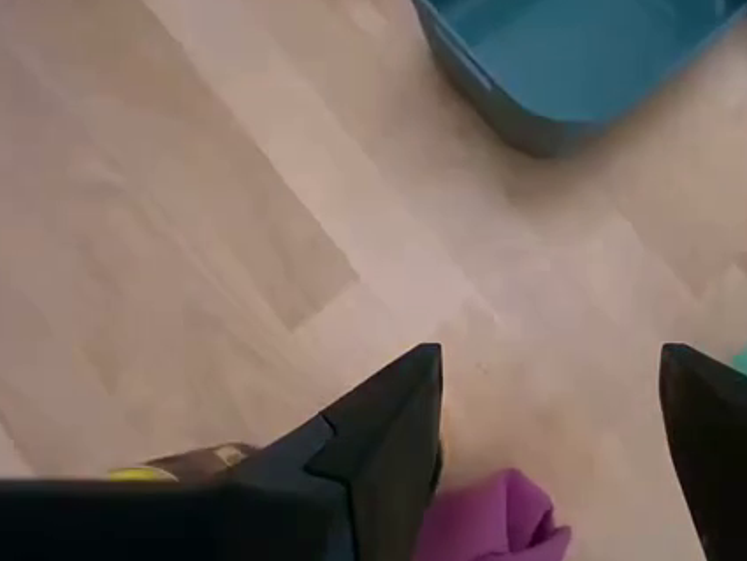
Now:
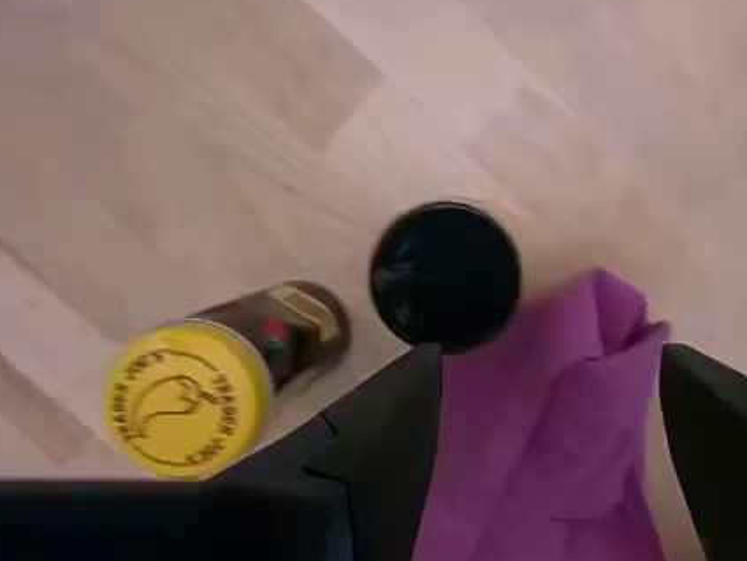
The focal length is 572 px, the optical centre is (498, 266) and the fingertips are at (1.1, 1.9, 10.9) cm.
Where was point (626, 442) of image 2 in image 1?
out of view
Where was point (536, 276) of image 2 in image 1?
[456, 471]
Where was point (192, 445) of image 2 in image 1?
out of view
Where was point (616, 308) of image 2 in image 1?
[524, 508]
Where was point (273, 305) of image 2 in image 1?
[215, 461]
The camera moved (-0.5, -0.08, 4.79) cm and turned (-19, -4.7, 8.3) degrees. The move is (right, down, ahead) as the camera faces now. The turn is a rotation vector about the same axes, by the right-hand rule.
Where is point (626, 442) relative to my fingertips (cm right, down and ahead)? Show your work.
In image 1: out of view, so can't triangulate
Depth ~ 23.2 cm
Right of the camera = (x - centre x) * depth / focal length = (626 - 498) * 23.2 / 572 = 5.2 cm
Down from the camera = (y - centre y) * depth / focal length = (442 - 266) * 23.2 / 572 = 7.1 cm
From the fingertips = (right, down, depth) - fingertips = (5.2, 7.1, 23.2) - (1.1, 1.9, 10.9) = (4.1, 5.2, 12.3) cm
Would closing now pinch that exact spot? no
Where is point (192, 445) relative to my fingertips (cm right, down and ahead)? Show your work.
In image 1: out of view, so can't triangulate
Depth ~ 17.3 cm
Right of the camera ~ -9.4 cm
Down from the camera ~ 5.5 cm
From the fingertips = (right, down, depth) - fingertips = (-9.4, 5.5, 17.3) - (1.1, 1.9, 10.9) = (-10.5, 3.6, 6.4) cm
Would closing now pinch that exact spot? no
